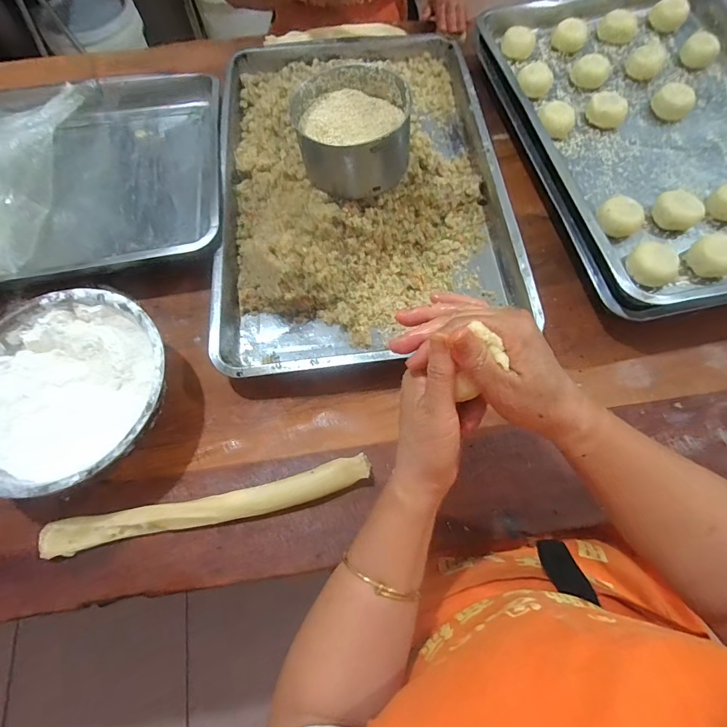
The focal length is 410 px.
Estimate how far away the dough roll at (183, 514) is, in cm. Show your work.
Edge pixels: (38, 546), (370, 472)
Actual span ≈ 36.5 cm
Span in the image = √((370 - 38)² + (546 - 472)²) = 340 px
Distance from the camera = focal length × actual span / span in the image = 410 × 36.5 / 340 = 44.0 cm
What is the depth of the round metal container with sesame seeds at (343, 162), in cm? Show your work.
Edge pixels: (349, 63), (349, 200)
Actual span ≈ 16.6 cm
Span in the image = 200 - 63 = 137 px
Distance from the camera = focal length × actual span / span in the image = 410 × 16.6 / 137 = 49.7 cm
